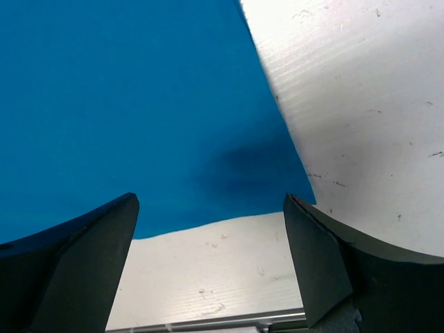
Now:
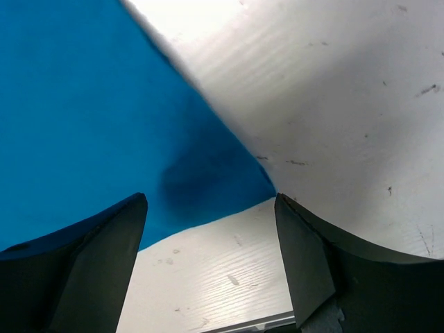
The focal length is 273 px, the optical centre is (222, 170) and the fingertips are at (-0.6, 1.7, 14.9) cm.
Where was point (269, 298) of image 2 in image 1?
[284, 293]
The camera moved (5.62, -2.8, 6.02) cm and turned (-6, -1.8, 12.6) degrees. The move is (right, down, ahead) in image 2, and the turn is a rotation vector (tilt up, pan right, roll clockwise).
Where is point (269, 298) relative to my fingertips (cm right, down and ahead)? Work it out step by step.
In image 1: (284, 293)
Lens distortion: small
Corrected for the turn = (284, 293) rotated by (6, 1.8, -12.6) degrees = (312, 245)
Disparity in y = 245 − 298 = -53 px
Pixels from centre = 245 − 170 = 75 px
Depth = (focal length × move down − pixels from centre × move ahead) / disparity = (273 × (-2.8) − 75 × 6.02) / (-53) = (-764.4 − 451.5) / (-53) = -1215.9 / (-53) = 22.9 cm
Right of the camera = (x − centre x) × depth / focal length = (269 − 222) × 22.9 / 273 = 3.9 cm
Down from the camera = (y − centre y) × depth / focal length = (298 − 170) × 22.9 / 273 = 10.7 cm
From the fingertips = (right, down, depth) − fingertips = (3.9, 10.7, 22.9) − (-0.6, 1.7, 14.9) = (4.5, 9.0, 8.0) cm
Between the fingers? no
